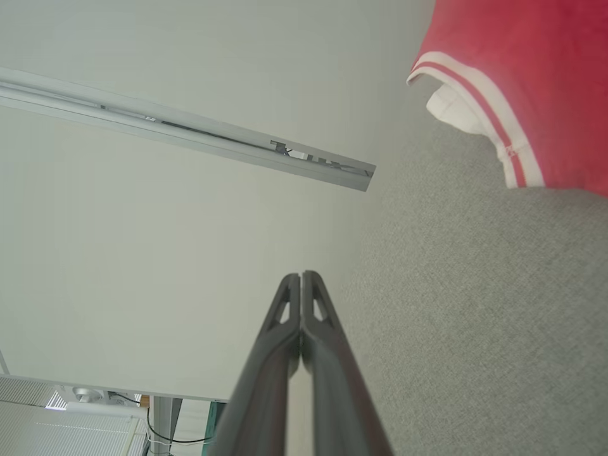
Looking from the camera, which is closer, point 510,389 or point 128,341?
point 510,389

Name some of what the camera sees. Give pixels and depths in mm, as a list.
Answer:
- grey wall rail [323,166]: 756 mm

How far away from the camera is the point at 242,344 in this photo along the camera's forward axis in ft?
3.284

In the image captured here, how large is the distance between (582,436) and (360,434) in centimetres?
14.7

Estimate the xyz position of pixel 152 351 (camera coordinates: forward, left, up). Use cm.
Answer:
(99.1, 50.5, -40.9)

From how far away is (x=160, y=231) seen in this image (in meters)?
0.800

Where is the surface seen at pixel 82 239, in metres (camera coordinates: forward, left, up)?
(0.791, 0.579, -0.028)

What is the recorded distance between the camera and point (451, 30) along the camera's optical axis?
0.193 metres

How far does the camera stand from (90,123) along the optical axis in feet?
2.190

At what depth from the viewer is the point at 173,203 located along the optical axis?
769 mm

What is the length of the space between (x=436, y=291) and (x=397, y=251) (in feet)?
0.242

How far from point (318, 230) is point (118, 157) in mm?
503

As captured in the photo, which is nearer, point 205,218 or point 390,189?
point 390,189

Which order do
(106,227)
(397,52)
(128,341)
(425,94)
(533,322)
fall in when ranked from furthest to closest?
1. (128,341)
2. (106,227)
3. (397,52)
4. (425,94)
5. (533,322)

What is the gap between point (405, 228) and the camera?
301 mm

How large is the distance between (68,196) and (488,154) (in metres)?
0.861

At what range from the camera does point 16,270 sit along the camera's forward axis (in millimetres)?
761

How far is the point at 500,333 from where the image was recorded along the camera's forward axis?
0.578 feet
